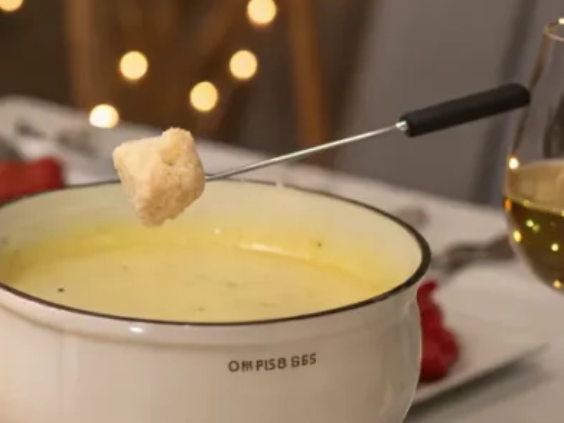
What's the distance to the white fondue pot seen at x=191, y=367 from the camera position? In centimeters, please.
Roughly 90.4 centimeters from the viewpoint.
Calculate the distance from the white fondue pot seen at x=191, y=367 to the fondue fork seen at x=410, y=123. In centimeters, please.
The distance is about 18.5 centimeters.
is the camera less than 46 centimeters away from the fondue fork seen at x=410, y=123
no
